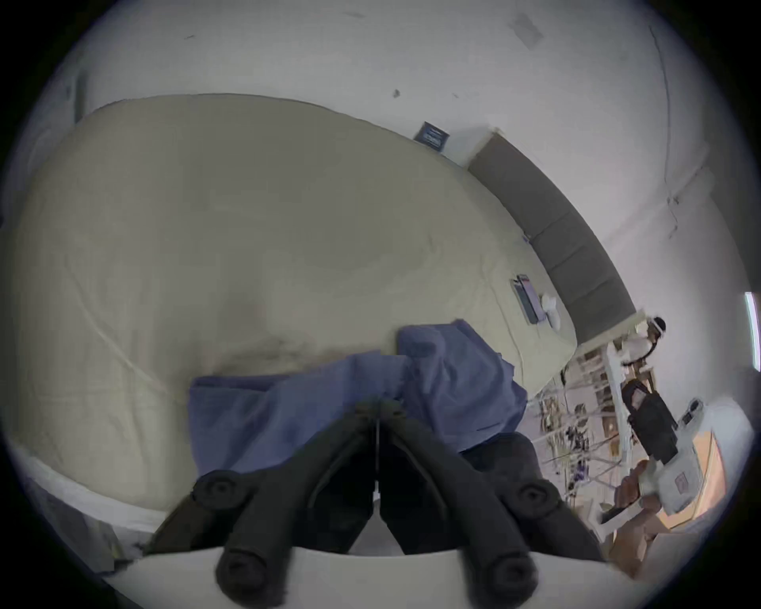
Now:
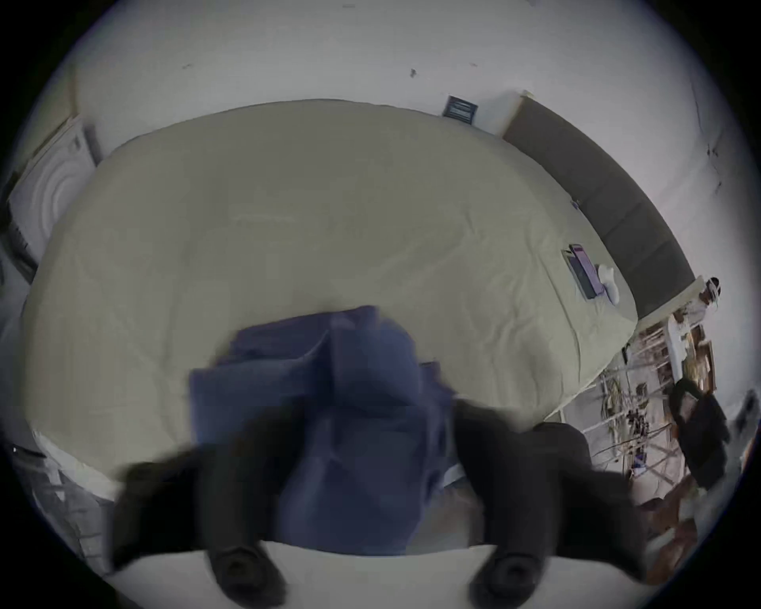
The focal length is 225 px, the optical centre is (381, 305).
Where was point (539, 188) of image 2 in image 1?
[494, 220]
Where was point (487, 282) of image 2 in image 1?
[444, 302]
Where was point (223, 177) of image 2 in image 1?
[205, 164]
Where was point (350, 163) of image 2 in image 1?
[329, 175]
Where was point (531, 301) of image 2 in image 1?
[481, 322]
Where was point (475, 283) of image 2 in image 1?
[433, 303]
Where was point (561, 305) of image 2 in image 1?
[506, 327]
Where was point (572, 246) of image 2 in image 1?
[519, 276]
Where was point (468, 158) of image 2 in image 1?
[435, 186]
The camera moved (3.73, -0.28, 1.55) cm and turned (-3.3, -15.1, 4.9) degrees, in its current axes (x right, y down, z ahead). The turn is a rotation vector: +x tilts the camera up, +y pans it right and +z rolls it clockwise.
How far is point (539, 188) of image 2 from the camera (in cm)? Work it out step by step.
In image 1: (494, 220)
Lens distortion: too large to triangulate
Depth ≈ 57.8 cm
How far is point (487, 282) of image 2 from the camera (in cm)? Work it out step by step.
In image 1: (444, 302)
Lens distortion: too large to triangulate
Depth ≈ 31.1 cm
